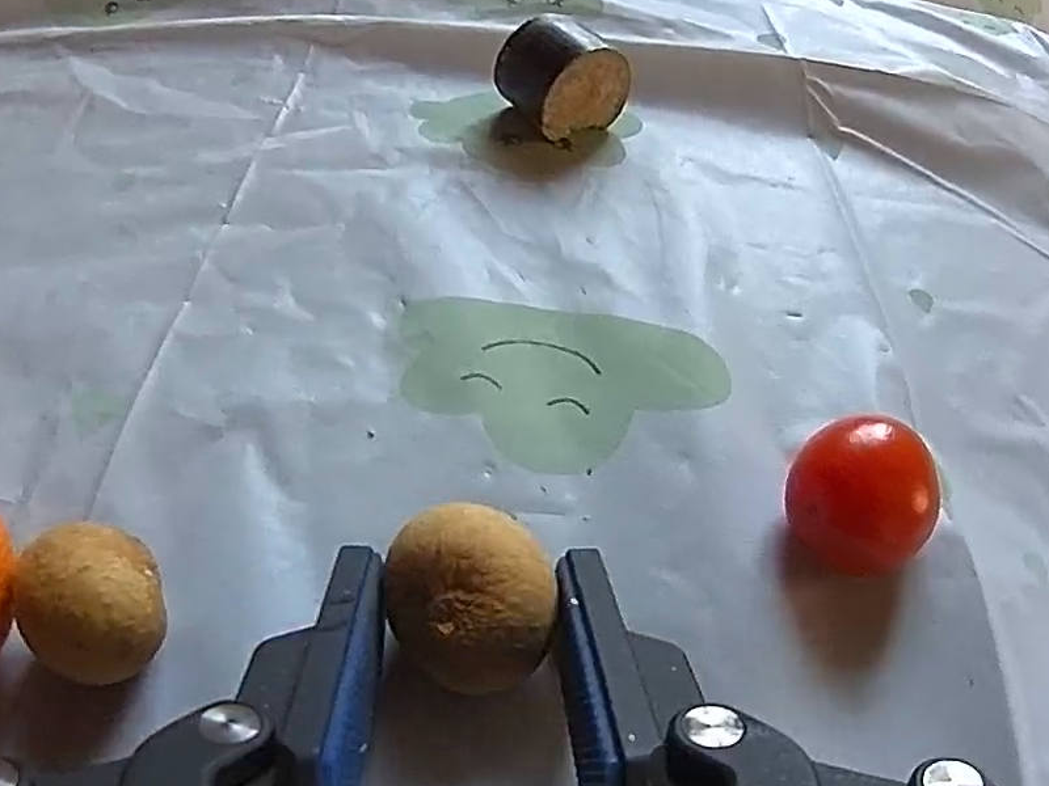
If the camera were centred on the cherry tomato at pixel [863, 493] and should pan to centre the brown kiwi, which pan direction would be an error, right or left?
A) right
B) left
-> A) right
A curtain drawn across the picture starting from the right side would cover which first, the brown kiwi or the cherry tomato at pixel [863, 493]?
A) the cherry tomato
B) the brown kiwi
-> A) the cherry tomato
